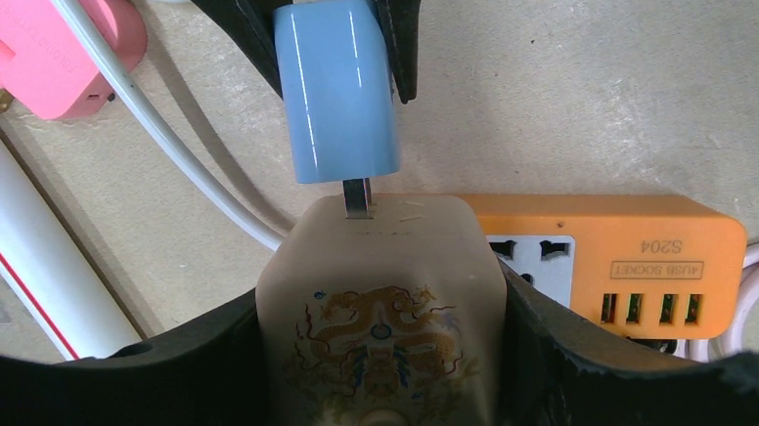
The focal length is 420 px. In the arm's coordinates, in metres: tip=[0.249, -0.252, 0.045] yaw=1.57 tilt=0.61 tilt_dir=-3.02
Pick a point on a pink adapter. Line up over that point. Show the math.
Pink adapter: at (53, 79)
Going straight down, the gripper lands at: (398, 263)
Offset right in the image ~ -0.132 m
Offset up in the image ~ 0.062 m
Image right, in the arm's axes = (cos(yaw), sin(yaw)) = (cos(1.57), sin(1.57)) = (0.001, 1.000)
Image up, in the arm's axes = (-sin(yaw), cos(yaw)) = (-1.000, 0.001)
Move = offset right * image right + offset up * image up = -0.132 * (0.001, 1.000) + 0.062 * (-1.000, 0.001) = (-0.062, -0.132) m
Target = tip + move = (0.249, -0.252) + (-0.062, -0.132) = (0.187, -0.384) m
Distance to move = sqrt((-0.062)**2 + (-0.132)**2) = 0.146 m
Lined up before moving (within 0.02 m)? 0.146 >= 0.02, so no
